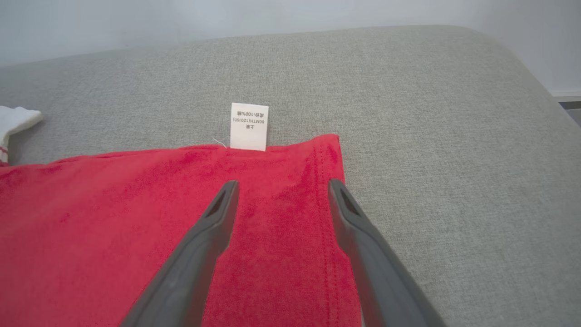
(1) Find the real distance, not the image one, between the spot at (173, 235) and the spot at (506, 261).
A: 5 in
B: 8 in
Solution: B
(2) please estimate depth for the spot at (173, 235)
A: 27 in
B: 9 in
C: 16 in
D: 5 in
Solution: D
(3) distance from camera to the spot at (256, 226)?
A: 3 in
B: 6 in
Solution: B
(4) the spot at (304, 88) or the spot at (506, 261) nearer to camera
A: the spot at (304, 88)
B: the spot at (506, 261)
Solution: B
